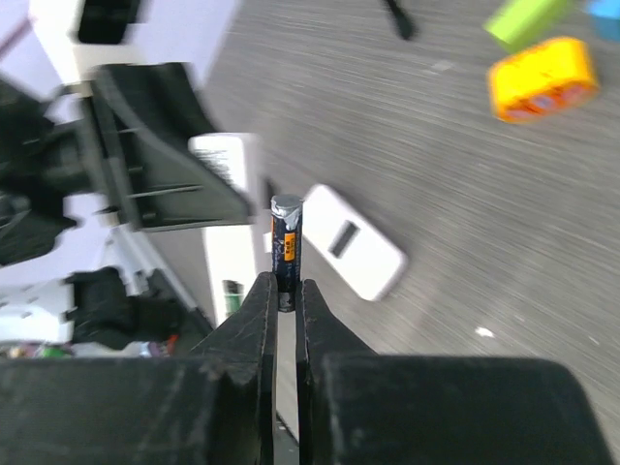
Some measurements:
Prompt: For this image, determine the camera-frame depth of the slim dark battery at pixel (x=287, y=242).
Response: 125 mm

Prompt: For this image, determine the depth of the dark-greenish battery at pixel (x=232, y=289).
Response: 269 mm

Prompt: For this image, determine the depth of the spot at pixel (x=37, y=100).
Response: 283 mm

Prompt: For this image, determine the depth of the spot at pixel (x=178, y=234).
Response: 643 mm

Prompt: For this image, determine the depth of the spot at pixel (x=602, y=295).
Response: 272 mm

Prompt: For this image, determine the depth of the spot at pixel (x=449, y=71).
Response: 385 mm

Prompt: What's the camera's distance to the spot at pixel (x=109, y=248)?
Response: 798 mm

